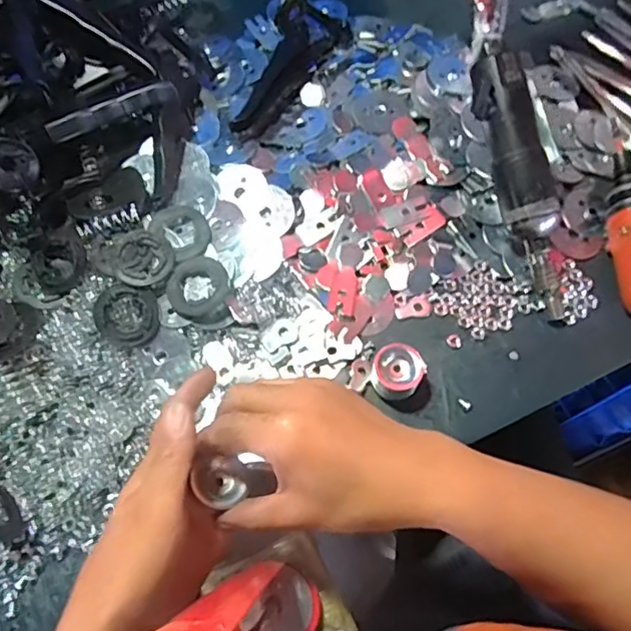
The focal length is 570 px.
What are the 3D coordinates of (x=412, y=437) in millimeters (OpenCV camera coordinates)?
(52, 66, 308)

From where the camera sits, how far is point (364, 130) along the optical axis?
0.505m

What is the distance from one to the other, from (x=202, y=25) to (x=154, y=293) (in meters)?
0.325

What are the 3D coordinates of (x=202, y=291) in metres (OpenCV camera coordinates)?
(-0.086, -0.018, 0.430)

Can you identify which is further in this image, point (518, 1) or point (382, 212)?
point (518, 1)

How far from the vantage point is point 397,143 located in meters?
0.498

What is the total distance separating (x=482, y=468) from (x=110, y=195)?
34.6 centimetres

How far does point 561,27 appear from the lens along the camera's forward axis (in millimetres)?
578

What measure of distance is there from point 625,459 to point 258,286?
0.606 m

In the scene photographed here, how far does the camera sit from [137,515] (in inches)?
10.47

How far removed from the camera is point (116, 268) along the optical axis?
42.7cm

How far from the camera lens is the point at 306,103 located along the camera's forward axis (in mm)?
535

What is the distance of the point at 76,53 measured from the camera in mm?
484

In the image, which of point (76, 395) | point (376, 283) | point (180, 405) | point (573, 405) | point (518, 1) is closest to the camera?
point (180, 405)

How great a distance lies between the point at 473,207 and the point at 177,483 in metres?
0.340

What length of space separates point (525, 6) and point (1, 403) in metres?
0.612

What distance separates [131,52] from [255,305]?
0.239 m

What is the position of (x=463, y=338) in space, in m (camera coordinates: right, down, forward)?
(0.115, 0.018, 0.449)

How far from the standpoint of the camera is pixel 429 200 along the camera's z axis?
0.482m

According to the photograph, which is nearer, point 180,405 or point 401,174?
point 180,405

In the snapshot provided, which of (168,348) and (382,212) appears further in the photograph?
(382,212)

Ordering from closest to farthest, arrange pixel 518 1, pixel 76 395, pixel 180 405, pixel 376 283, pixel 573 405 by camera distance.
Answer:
pixel 180 405, pixel 76 395, pixel 376 283, pixel 518 1, pixel 573 405

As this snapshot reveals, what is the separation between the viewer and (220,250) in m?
0.448
